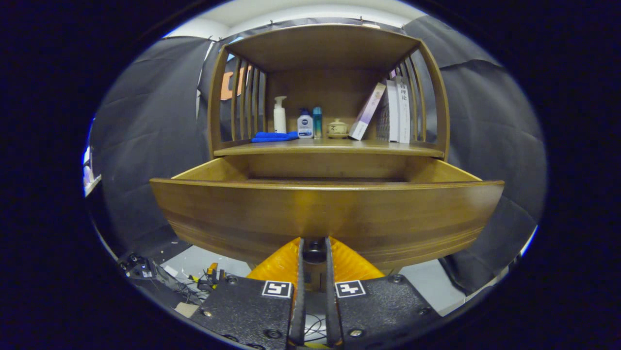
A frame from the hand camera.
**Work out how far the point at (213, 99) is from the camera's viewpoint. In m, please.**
The camera is 0.274 m from the point at (213, 99).

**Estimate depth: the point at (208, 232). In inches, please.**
The depth is 6.3 in.

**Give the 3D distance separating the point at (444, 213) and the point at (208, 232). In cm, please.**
I get 29.3 cm.

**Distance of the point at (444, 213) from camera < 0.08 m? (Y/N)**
N.

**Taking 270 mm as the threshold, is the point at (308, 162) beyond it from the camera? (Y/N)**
Y.

